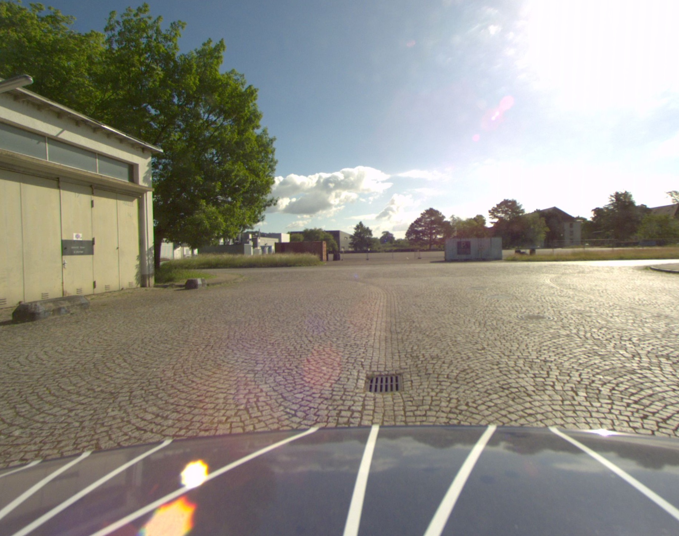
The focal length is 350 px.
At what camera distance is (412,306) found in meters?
9.73

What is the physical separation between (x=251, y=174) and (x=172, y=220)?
6022 millimetres

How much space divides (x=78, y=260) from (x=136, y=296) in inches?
81.6

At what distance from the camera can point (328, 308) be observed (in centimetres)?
976

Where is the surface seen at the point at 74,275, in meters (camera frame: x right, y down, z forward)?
(-8.06, 0.19, 11.72)

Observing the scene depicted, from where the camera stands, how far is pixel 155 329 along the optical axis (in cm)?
766

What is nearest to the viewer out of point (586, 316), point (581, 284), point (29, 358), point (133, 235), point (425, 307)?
point (29, 358)

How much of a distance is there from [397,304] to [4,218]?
1051 cm

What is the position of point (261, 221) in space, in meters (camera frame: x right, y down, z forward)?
(-4.74, -3.01, 22.58)

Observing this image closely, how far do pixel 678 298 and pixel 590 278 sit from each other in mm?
6088

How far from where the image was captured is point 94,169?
1243 centimetres

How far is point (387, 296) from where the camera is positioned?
11962 millimetres

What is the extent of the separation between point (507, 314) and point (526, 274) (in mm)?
11790

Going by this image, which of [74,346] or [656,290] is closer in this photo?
[74,346]

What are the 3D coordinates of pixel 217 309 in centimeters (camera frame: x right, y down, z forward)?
(-319, 111, 985)

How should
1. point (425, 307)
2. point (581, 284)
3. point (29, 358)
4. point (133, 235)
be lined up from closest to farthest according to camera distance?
1. point (29, 358)
2. point (425, 307)
3. point (581, 284)
4. point (133, 235)

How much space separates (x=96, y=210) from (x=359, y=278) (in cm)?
1137

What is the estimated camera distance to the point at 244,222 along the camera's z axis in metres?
22.5

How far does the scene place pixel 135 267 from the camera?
14187 mm

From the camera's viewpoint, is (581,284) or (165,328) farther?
(581,284)

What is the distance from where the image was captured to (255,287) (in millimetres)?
15740

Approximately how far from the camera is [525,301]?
372 inches

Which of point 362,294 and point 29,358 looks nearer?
point 29,358
